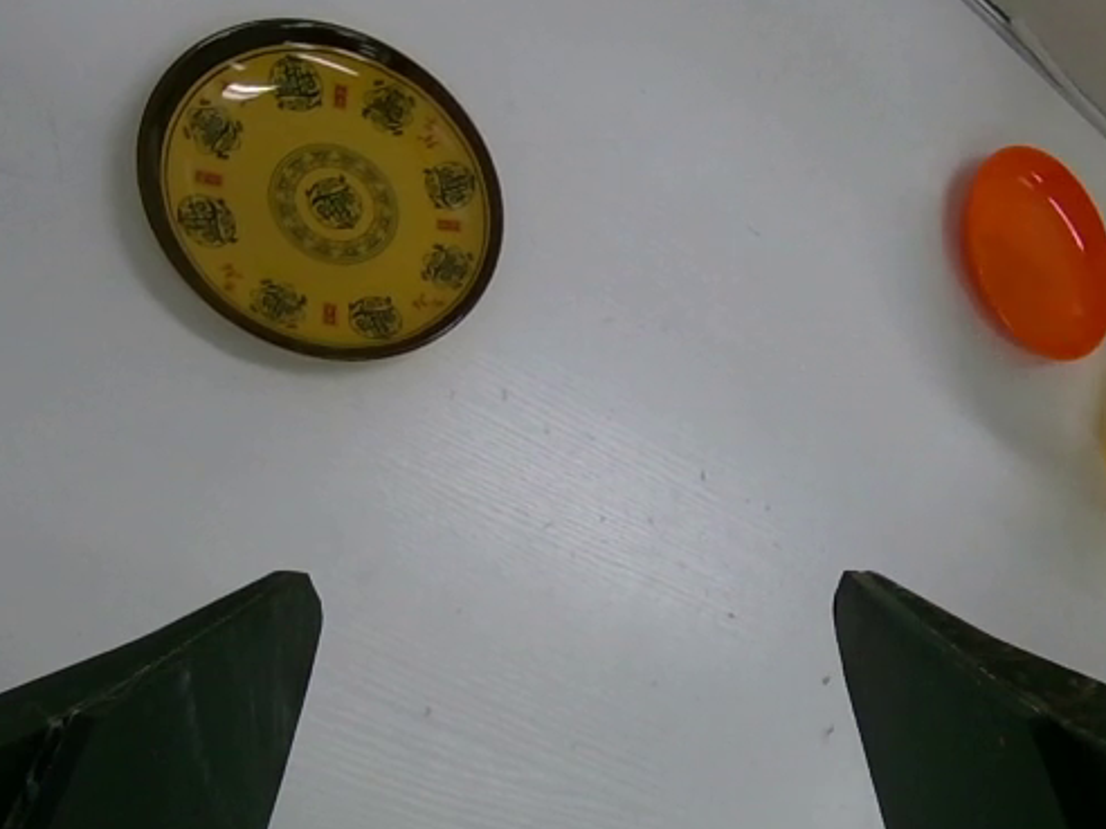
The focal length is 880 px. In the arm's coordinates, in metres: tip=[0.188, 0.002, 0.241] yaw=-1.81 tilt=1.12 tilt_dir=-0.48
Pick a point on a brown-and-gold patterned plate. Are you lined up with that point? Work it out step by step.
Brown-and-gold patterned plate: at (322, 187)
Where the gripper would land if lowered vertically: (330, 623)
Error right in the picture ~ -0.014 m
Error up in the picture ~ 0.185 m
Picture right, in the arm's axes = (cos(yaw), sin(yaw)) = (cos(-1.81), sin(-1.81)) = (-0.237, -0.972)
Picture up, in the arm's axes = (-sin(yaw), cos(yaw)) = (0.972, -0.237)
Move = error right * picture right + error up * picture up = -0.014 * (-0.237, -0.972) + 0.185 * (0.972, -0.237) = (0.183, -0.030) m
Target = tip + move = (0.188, 0.002) + (0.183, -0.030) = (0.371, -0.028) m
Distance to move = sqrt(0.183**2 + (-0.030)**2) = 0.185 m
Lined up (within 0.02 m)? 0.185 >= 0.02, so no
